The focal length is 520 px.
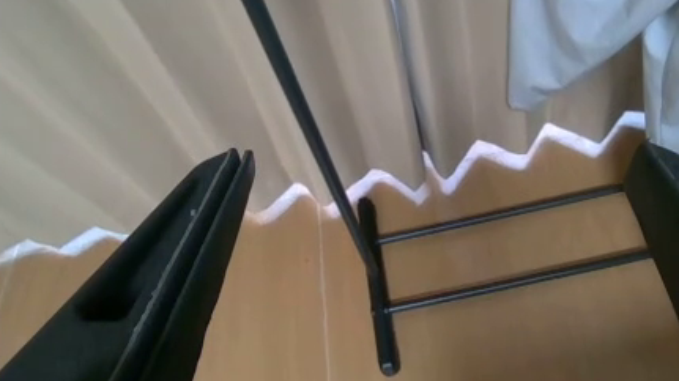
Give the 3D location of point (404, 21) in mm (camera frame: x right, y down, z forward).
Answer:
(104, -269, 806)

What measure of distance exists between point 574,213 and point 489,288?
24.4 centimetres

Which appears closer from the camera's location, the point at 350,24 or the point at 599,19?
the point at 599,19

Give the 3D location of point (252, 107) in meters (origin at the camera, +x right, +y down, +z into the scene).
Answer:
(-0.148, -0.146, 0.925)

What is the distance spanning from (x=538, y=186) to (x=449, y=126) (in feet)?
0.823

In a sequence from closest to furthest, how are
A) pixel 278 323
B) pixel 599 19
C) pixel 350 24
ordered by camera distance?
1. pixel 599 19
2. pixel 350 24
3. pixel 278 323

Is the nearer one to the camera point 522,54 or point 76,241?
point 522,54

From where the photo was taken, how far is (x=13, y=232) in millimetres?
1240

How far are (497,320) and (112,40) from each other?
2.680 feet

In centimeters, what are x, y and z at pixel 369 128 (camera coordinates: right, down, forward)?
(6.0, -12.0, 98.9)

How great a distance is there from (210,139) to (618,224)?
32.48 inches

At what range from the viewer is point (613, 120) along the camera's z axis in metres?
1.001

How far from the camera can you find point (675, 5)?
20.05 inches

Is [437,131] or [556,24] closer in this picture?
[556,24]

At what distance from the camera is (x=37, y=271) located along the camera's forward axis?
4.403ft

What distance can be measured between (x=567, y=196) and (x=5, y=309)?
133.9cm

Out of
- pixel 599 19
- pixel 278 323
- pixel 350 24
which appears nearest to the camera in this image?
pixel 599 19

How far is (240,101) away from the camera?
91.4 centimetres

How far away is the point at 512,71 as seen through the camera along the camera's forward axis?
751mm

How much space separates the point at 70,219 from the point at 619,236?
1.176 metres

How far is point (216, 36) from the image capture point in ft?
2.612

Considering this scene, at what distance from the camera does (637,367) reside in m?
0.854

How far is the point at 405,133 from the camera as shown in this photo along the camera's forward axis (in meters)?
1.006
